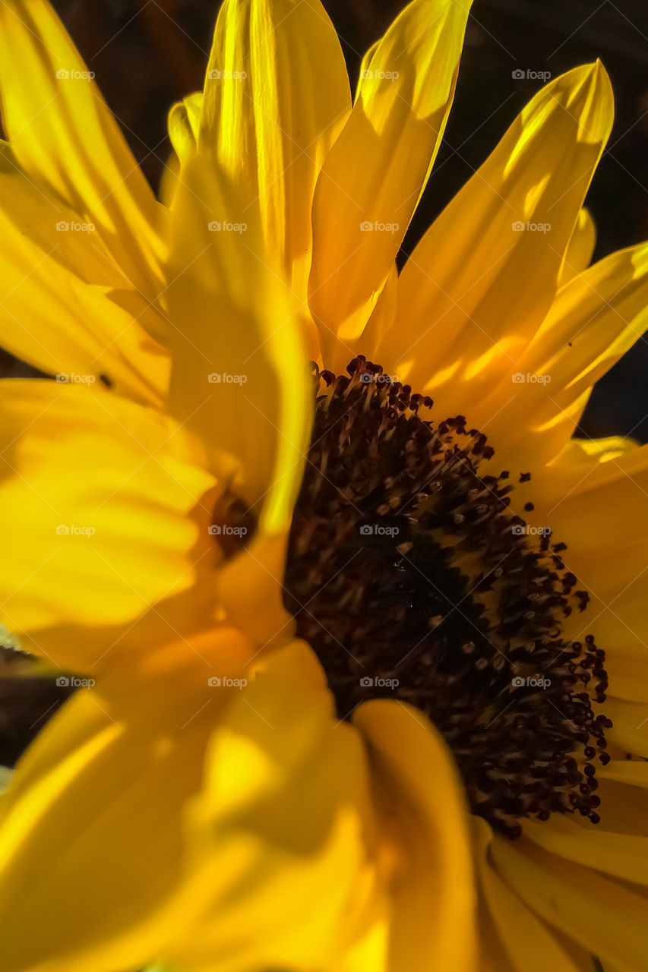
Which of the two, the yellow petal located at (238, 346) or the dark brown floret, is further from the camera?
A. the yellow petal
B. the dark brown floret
B
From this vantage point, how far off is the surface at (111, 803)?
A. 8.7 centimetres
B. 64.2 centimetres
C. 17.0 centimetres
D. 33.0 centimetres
A
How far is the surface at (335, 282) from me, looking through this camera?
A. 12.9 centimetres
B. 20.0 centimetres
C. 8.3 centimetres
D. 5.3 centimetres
A
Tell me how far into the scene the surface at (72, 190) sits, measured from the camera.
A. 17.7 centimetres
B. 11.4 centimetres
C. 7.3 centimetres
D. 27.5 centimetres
B
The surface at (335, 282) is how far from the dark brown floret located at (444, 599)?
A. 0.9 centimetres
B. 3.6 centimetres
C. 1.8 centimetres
B
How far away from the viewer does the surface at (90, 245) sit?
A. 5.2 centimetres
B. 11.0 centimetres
B
